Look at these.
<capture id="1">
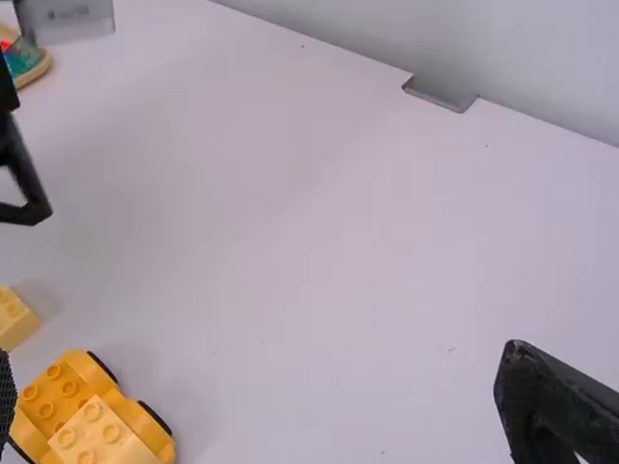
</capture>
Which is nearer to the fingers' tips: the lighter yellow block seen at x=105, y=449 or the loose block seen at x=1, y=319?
the lighter yellow block
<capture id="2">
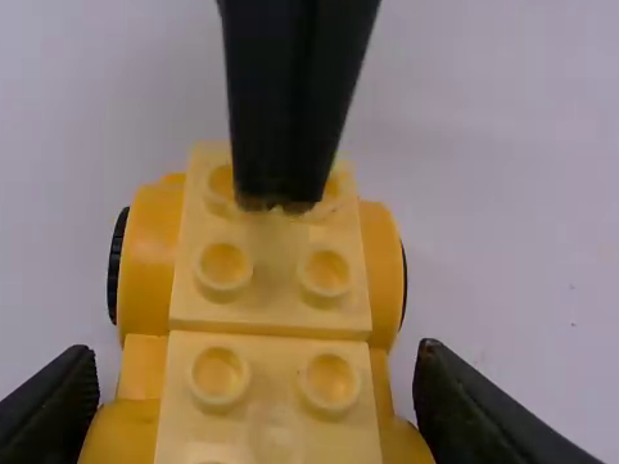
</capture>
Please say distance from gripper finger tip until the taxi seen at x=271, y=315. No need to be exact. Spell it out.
two centimetres
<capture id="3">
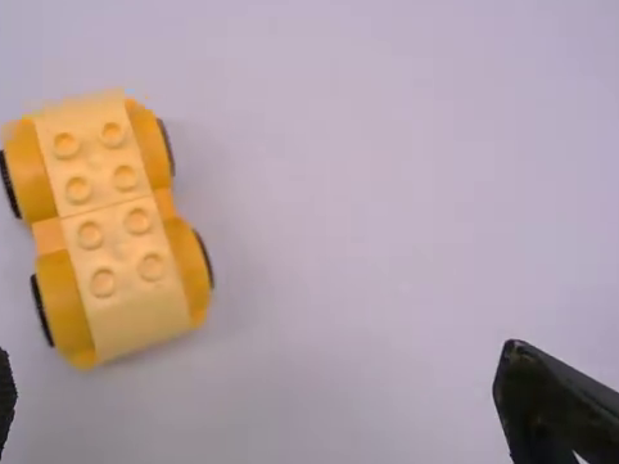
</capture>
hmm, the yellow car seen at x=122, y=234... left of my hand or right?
left
